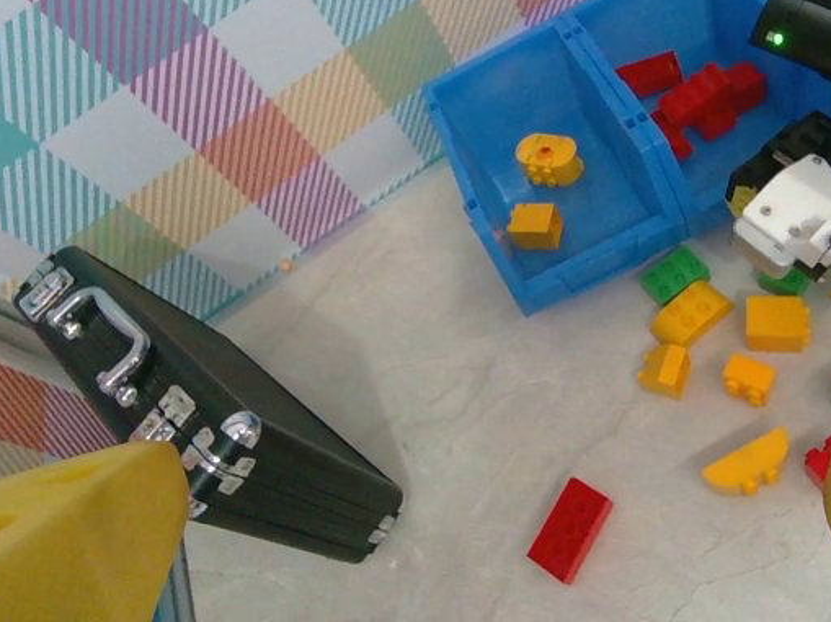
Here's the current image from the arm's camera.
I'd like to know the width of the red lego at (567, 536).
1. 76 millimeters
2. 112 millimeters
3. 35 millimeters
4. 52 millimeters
3
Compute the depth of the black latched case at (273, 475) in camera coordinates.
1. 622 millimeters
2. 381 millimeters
2
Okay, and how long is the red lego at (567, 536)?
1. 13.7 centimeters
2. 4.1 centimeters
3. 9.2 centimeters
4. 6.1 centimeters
4
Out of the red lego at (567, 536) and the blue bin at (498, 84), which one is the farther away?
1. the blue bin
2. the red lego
1
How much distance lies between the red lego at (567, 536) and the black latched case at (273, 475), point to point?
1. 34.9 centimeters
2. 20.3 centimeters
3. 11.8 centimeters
2
